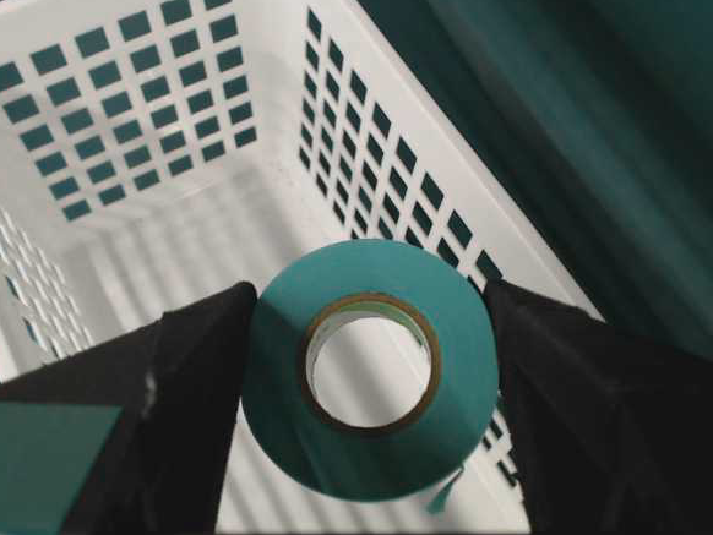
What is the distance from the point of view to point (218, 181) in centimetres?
36.2

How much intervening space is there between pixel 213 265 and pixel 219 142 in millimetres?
58

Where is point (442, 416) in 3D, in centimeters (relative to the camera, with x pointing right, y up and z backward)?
(1.5, -2.6, -13.9)

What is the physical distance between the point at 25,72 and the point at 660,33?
0.791 ft

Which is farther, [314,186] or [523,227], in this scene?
[314,186]

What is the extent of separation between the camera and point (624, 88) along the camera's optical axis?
336mm

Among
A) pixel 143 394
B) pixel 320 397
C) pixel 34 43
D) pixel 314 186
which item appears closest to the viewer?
pixel 143 394

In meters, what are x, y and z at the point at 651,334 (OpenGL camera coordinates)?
(0.125, -0.029, -0.338)

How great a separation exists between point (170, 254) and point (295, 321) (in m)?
0.213

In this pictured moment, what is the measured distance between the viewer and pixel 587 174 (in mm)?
346

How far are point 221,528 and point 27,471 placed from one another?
22.8cm

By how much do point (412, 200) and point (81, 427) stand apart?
0.619 ft

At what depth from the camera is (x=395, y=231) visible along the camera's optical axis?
0.937 feet

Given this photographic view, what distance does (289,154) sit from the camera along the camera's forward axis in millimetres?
356

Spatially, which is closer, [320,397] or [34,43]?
[34,43]

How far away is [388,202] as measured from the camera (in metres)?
0.291

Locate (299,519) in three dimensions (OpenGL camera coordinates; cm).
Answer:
(-2.1, -9.4, -29.6)

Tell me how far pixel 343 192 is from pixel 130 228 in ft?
0.314

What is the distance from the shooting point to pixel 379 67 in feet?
0.806

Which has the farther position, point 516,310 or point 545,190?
point 545,190

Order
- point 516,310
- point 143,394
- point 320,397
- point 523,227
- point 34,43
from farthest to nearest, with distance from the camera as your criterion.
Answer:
point 320,397 > point 34,43 > point 523,227 > point 516,310 > point 143,394

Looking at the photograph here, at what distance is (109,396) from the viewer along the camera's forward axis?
92 millimetres

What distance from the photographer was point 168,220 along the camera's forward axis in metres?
0.352
